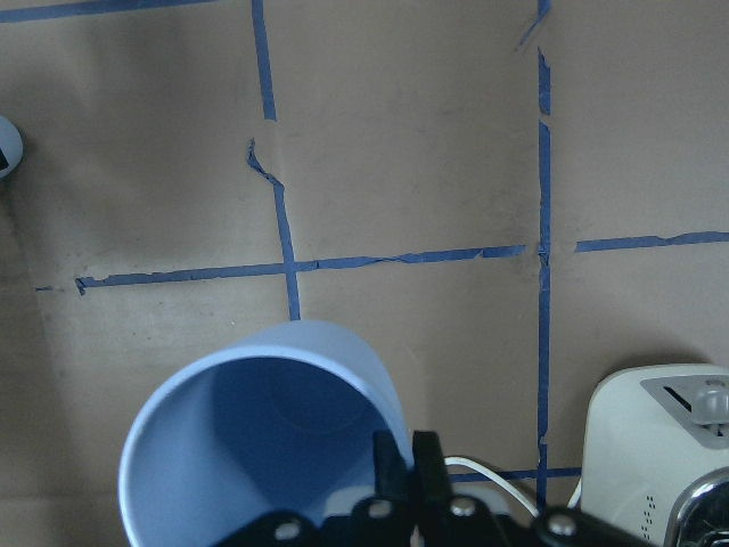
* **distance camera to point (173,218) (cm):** 48.6
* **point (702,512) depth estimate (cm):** 34.9
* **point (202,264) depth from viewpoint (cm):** 49.7
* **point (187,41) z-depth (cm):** 44.6
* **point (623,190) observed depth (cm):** 46.9
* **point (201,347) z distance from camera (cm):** 51.8
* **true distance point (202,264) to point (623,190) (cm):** 39.1
